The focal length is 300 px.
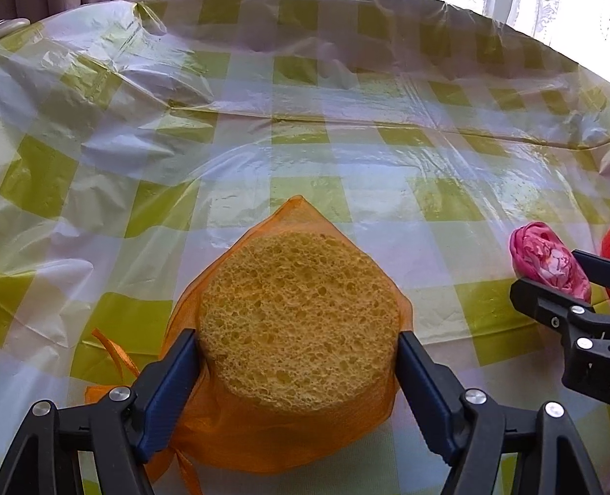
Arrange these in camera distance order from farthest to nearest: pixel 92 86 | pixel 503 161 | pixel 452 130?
pixel 452 130 > pixel 503 161 > pixel 92 86

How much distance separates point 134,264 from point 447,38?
521 millimetres

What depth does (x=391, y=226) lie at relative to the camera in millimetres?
206

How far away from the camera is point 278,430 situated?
9.1cm

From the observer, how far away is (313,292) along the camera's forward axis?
113 millimetres

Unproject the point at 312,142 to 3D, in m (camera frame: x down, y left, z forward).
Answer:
(-0.100, -0.008, 0.278)

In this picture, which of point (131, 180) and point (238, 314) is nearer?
point (238, 314)

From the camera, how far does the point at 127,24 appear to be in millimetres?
257

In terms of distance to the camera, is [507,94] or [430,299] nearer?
[430,299]

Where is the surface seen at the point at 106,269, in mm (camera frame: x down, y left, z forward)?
(14, 136, 174)

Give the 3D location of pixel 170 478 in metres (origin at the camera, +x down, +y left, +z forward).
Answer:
(0.105, 0.061, 0.098)

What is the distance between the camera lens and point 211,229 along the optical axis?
20.0cm

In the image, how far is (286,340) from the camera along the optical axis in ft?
0.334

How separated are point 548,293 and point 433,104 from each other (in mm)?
323

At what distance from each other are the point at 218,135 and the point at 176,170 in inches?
2.38

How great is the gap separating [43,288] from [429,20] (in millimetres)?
569

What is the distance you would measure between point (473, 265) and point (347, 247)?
112 mm

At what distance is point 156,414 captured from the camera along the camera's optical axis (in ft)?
0.217

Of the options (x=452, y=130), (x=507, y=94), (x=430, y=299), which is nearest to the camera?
(x=430, y=299)

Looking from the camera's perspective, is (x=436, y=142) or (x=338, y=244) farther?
(x=436, y=142)

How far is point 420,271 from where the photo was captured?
181 mm

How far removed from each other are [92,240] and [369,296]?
192mm

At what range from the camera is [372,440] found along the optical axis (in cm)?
11.6
